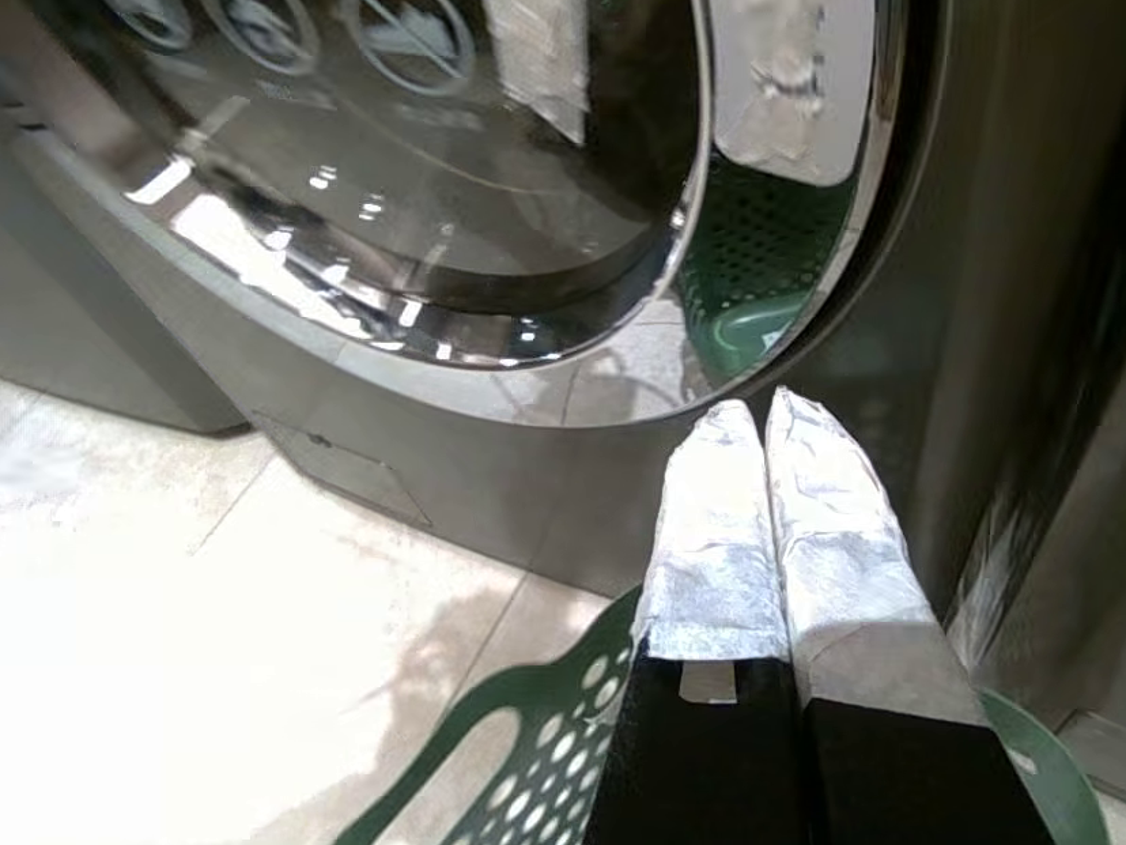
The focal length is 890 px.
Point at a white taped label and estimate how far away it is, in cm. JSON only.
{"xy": [790, 14], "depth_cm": 28.4}
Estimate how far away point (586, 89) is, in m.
0.356
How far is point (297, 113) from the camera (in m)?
0.462
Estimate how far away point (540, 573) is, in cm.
86.9
